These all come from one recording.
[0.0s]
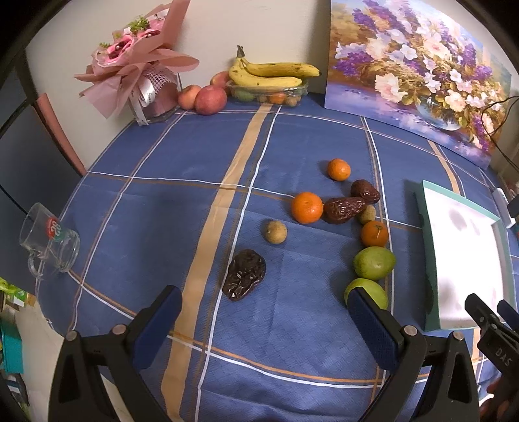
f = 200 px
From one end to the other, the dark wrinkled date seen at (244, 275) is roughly 5.4cm.
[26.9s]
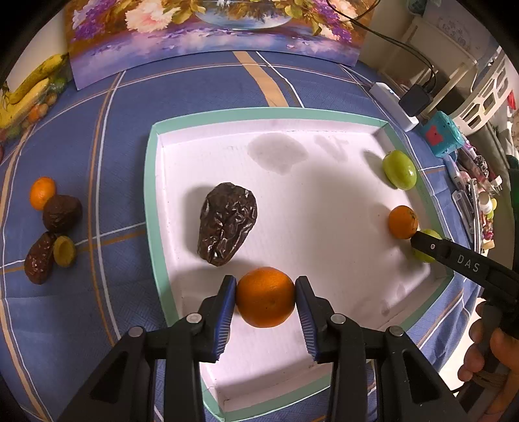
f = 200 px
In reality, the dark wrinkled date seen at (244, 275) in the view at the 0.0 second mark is 3.5cm wide.
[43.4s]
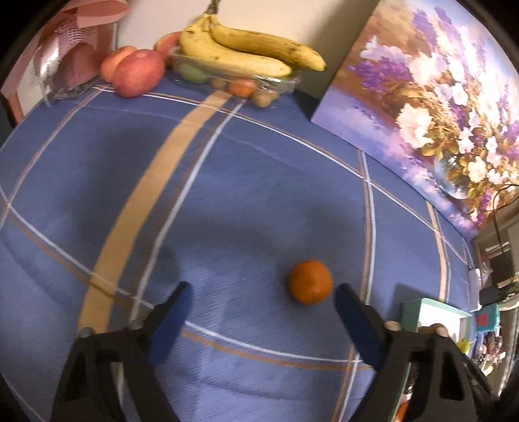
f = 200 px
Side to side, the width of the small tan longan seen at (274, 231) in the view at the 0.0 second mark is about 2.8cm.
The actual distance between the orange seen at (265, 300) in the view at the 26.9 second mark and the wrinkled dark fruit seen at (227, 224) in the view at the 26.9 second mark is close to 5.1cm.
